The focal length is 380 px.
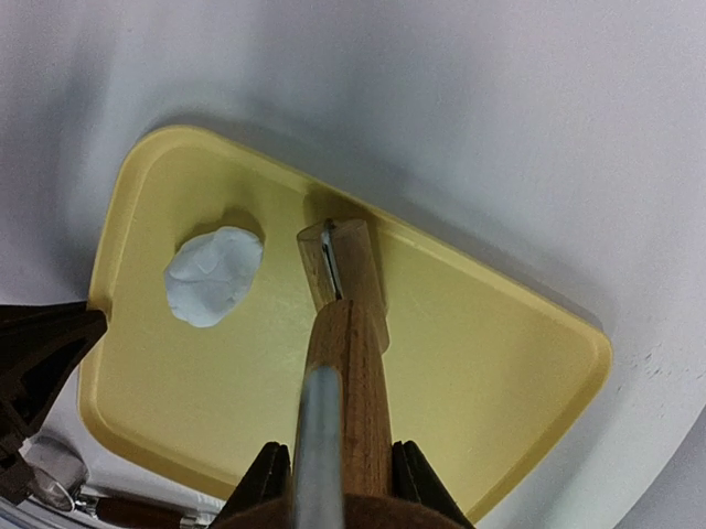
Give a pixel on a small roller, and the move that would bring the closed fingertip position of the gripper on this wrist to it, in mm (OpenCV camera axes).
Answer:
(344,270), offset (-2, -49, 49)

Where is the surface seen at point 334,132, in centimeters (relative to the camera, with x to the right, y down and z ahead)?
(-0.5, -6.0, 16.7)

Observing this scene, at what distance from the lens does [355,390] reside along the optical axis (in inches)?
3.61

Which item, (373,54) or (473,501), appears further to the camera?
(473,501)

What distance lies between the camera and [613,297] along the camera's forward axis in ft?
0.658

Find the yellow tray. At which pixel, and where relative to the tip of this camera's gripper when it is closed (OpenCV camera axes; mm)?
(496, 376), offset (89, 16, 117)

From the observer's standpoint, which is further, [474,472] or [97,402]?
[474,472]

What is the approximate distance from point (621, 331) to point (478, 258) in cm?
13.1

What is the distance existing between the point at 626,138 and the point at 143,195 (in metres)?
0.265

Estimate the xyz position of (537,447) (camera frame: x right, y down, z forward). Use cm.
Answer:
(14.0, 13.3, 23.1)

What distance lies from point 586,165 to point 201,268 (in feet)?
0.671

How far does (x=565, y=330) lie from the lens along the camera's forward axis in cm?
20.4

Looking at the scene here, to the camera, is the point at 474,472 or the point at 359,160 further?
the point at 474,472

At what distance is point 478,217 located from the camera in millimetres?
182

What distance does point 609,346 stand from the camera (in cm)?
20.6

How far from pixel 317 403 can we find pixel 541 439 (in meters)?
0.229

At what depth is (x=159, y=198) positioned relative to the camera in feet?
0.560

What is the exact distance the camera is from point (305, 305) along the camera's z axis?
0.191 m

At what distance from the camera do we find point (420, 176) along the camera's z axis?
17.5 centimetres
